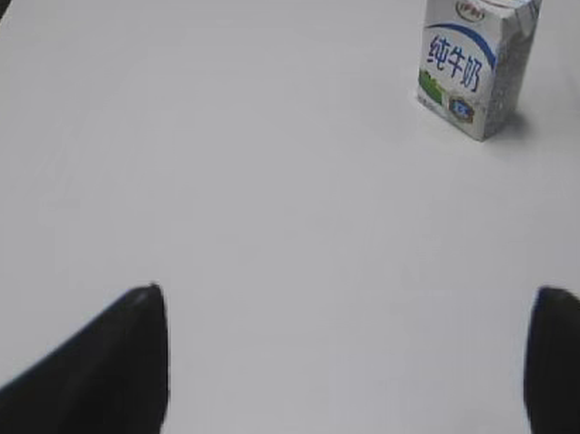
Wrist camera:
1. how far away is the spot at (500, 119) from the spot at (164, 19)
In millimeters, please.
Somewhere around 309 millimeters.
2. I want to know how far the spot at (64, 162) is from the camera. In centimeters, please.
Approximately 50.5 centimeters.
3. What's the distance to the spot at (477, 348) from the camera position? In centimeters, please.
The camera is 39.4 centimeters from the spot at (477, 348).
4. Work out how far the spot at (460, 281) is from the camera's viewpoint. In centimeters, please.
Around 42.2 centimeters.
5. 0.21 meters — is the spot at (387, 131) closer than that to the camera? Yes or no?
no
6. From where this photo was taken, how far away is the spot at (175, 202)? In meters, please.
Looks like 0.476 meters.
